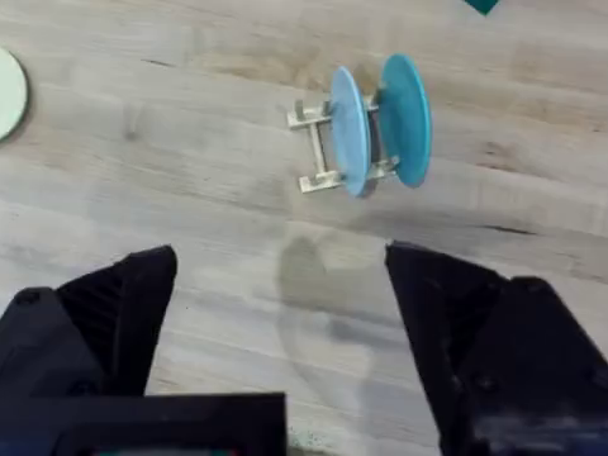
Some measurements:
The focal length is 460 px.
Q: Compute the depth of the rack at (321,146) in camera coordinates. Tell me briefly.
A: Estimated at 47.8 centimeters.
Q: Compute the depth of the spot at (251,164) in camera coordinates. Tell me briefly.
A: Estimated at 48.9 centimeters.
Q: Compute the depth of the spot at (264,191) in camera coordinates. Tell me briefly.
A: Estimated at 48.8 centimeters.
Q: Compute the depth of the spot at (604,305) in camera coordinates. Tell me briefly.
A: Estimated at 47.5 centimeters.
Q: Compute the depth of the spot at (110,75) in camera coordinates. Tell me briefly.
A: Estimated at 49.5 centimeters.
Q: Compute the depth of the spot at (288,107) in camera coordinates. Tell me briefly.
A: Estimated at 48.8 centimeters.
